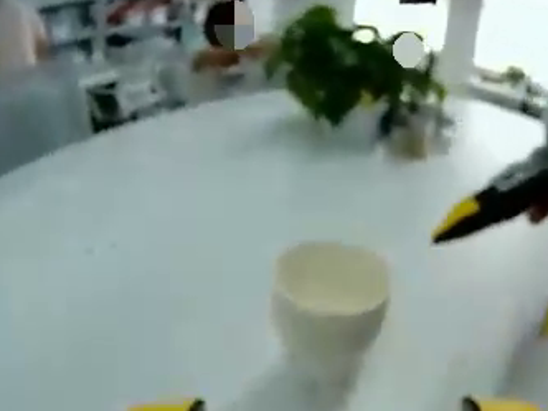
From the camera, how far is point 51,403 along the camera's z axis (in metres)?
0.229

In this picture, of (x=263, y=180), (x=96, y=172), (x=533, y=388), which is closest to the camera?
(x=533, y=388)

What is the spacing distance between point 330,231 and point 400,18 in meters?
5.622

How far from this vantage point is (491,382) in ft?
0.780

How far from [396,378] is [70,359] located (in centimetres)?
30.5

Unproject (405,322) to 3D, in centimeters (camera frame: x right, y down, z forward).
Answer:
(12.7, 11.3, 31.2)

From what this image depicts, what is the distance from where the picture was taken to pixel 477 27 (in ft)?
13.483

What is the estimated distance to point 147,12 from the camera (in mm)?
4301

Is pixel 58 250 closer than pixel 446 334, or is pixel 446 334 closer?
pixel 446 334

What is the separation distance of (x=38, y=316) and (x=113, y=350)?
0.404 ft

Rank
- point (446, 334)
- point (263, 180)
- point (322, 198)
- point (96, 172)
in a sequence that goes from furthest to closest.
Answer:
1. point (96, 172)
2. point (263, 180)
3. point (322, 198)
4. point (446, 334)

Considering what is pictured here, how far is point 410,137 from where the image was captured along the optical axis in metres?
0.717

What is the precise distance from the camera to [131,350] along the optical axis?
0.289 m

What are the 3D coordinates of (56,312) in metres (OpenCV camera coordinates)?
(-0.250, 0.108, 0.328)

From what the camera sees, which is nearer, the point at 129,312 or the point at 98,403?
the point at 98,403

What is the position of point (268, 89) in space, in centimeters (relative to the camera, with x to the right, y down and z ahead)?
(-3.4, -48.5, 142.4)

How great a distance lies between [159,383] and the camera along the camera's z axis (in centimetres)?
25.8

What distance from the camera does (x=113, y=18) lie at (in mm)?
4008

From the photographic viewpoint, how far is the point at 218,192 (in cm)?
57.1

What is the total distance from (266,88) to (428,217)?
1099 millimetres

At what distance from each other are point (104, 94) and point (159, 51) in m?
0.517

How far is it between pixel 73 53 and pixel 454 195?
4.900m

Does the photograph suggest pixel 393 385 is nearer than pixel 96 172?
Yes
